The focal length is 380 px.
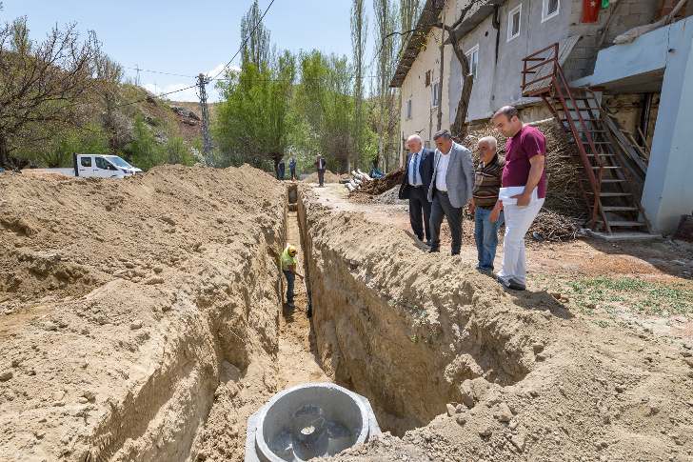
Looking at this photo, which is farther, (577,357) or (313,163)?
(313,163)

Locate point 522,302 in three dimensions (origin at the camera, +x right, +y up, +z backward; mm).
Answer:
(1631, -663, -3512)

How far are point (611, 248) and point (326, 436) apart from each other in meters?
5.54

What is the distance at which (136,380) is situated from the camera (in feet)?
9.03

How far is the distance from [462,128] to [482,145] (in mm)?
8984

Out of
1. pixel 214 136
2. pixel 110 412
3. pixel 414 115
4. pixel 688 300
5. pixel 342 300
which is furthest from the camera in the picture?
pixel 214 136

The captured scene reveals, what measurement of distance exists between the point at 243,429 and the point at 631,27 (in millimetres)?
11293

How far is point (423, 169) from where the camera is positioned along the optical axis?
5.55 meters

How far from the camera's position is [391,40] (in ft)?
75.6

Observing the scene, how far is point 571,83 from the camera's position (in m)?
8.80

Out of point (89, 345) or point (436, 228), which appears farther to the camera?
point (436, 228)

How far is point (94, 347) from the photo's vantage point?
284 centimetres

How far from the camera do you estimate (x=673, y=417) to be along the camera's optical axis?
2217 mm

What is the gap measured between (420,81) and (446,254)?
1855 cm

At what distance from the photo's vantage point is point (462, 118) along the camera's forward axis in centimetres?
1259

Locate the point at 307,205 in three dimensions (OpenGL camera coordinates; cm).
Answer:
(-126, 84, -1233)

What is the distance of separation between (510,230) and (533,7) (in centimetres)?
991

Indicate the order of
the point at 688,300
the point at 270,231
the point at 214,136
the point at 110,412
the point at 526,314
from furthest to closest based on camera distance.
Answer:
the point at 214,136, the point at 270,231, the point at 688,300, the point at 526,314, the point at 110,412

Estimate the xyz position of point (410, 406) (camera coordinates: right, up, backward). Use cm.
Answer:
(72, -196, -422)

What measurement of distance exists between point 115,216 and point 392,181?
9775 mm

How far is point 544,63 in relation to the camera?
898 centimetres

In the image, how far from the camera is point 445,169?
4742 millimetres

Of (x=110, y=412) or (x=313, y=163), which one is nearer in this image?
(x=110, y=412)
